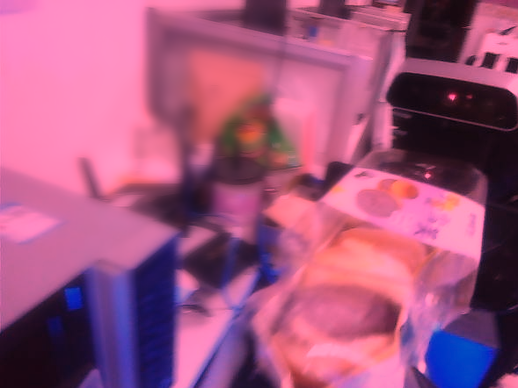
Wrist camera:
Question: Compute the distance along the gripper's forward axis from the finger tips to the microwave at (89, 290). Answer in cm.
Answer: 20.9 cm

